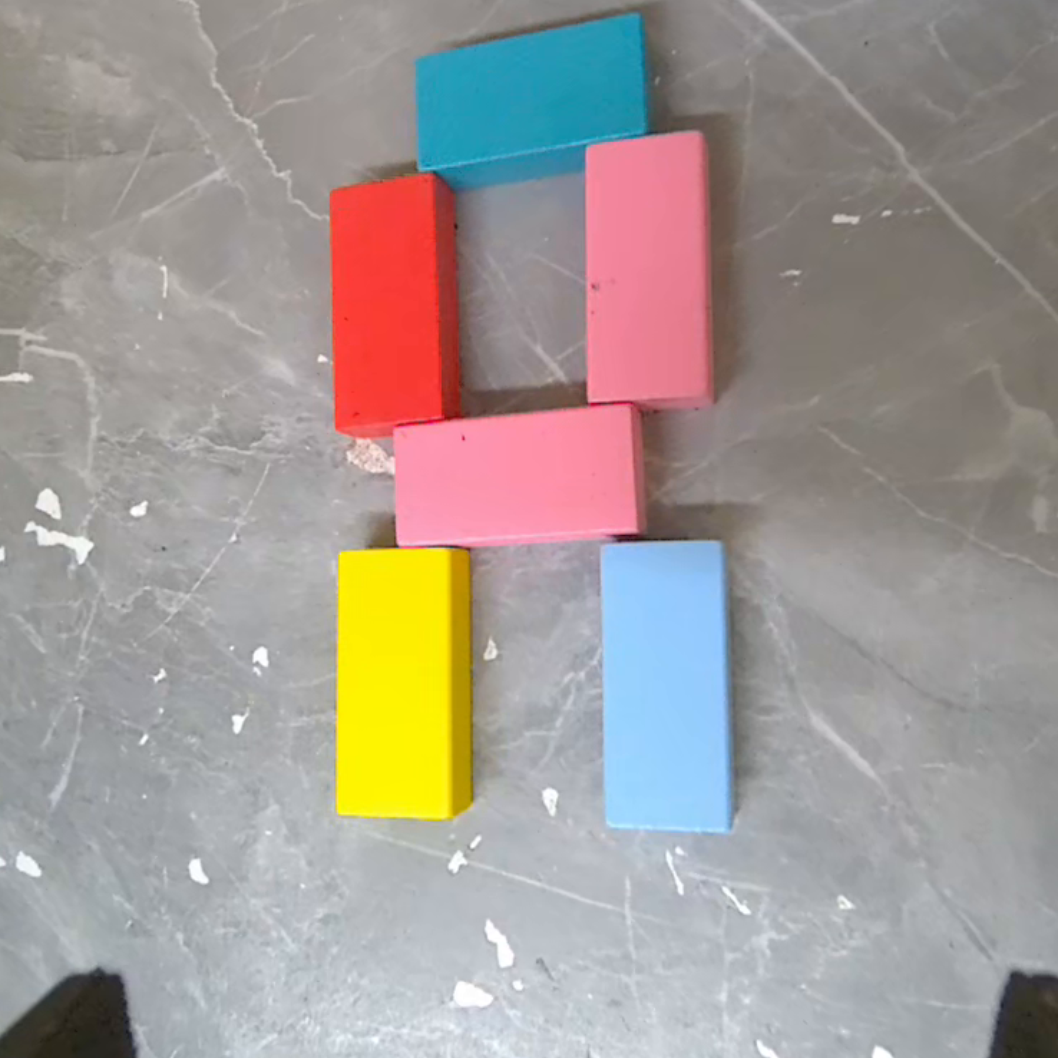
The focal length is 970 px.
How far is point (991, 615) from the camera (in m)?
0.218
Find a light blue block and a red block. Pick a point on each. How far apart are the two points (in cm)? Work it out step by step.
Light blue block: at (668, 594), depth ≈ 22.3 cm
Red block: at (390, 217), depth ≈ 24.9 cm
Gap across the image ≈ 11.0 cm
Depth gap = 24.9 - 22.3 = 2.6 cm
Straight-line distance = √(gap across the image² + depth gap²) = √(11.0² + 2.6²) = 11.3 cm
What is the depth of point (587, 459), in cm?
23.1
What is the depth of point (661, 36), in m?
0.253
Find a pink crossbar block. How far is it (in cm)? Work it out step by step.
Location: (534, 475)
Opposite edges: (397, 483), (640, 470)
Size in pixels = √((640 - 397)² + (483 - 470)²) = 243 px
Real size ≈ 6.1 cm
Distance = focal length · real size / size in pixels = 970 · 6.1 / 243 = 24.3 cm
